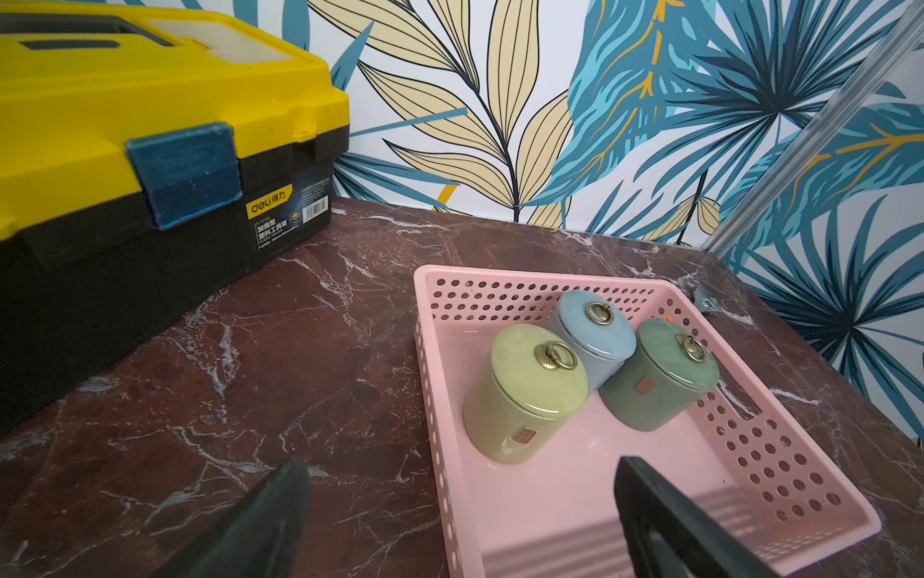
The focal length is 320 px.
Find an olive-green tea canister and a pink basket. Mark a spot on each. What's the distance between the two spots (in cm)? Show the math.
Olive-green tea canister: pixel (527, 392), depth ≈ 23.0 cm
Pink basket: pixel (531, 518), depth ≈ 25.8 cm
Offset across the image ≈ 10.3 cm
Depth offset = 25.8 − 23.0 = 2.8 cm
Distance = √(offset across the image² + depth offset²) = √(10.3² + 2.8²) = 10.7 cm
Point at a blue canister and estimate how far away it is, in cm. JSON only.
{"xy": [585, 321], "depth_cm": 29.6}
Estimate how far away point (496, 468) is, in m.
0.277
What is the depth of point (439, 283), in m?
0.317
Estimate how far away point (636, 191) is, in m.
0.652
